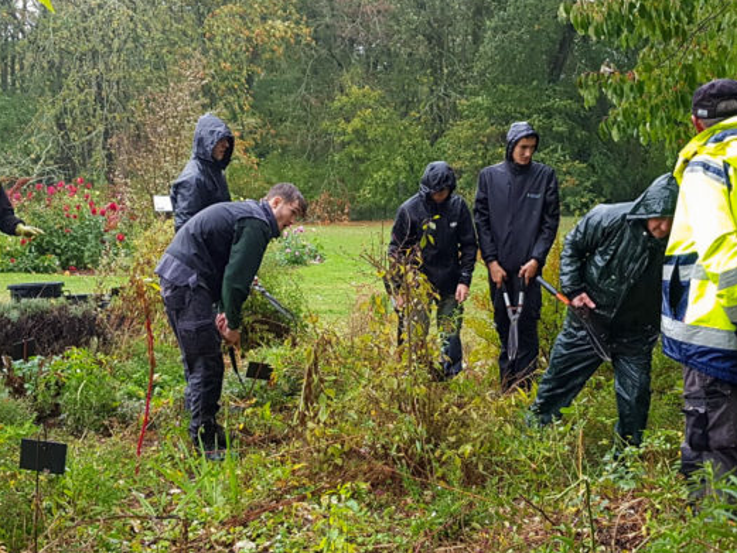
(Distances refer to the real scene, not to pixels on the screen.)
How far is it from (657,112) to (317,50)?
2692cm

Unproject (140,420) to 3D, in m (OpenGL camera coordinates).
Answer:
(-1.42, -0.90, -6.60)

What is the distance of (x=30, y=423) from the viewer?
5.89 meters

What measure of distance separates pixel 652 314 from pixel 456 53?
28.1 m

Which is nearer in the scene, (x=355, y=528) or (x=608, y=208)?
(x=355, y=528)

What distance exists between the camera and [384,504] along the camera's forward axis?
490cm

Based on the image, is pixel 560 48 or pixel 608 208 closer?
pixel 608 208

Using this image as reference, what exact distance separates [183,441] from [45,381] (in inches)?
57.2

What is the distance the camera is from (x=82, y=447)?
595cm

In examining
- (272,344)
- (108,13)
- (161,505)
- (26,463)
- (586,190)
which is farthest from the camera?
(586,190)

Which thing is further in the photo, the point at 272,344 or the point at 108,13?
the point at 108,13

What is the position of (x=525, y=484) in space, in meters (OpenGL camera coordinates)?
(0.66, -0.88, -4.42)

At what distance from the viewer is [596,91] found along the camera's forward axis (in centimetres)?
766

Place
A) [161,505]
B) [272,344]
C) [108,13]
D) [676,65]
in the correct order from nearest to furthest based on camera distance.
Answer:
[161,505] → [676,65] → [272,344] → [108,13]

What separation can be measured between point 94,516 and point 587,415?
2.42m

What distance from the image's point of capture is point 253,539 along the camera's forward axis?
459 centimetres

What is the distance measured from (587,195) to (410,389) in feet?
82.6

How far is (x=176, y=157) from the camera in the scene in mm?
15030

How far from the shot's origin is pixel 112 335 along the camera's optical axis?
836cm

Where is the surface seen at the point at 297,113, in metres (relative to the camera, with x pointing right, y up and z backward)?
(-2.22, 5.13, -33.11)

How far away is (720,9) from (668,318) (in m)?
3.43

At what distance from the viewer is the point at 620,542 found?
386cm

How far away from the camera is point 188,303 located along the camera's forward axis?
5706 millimetres
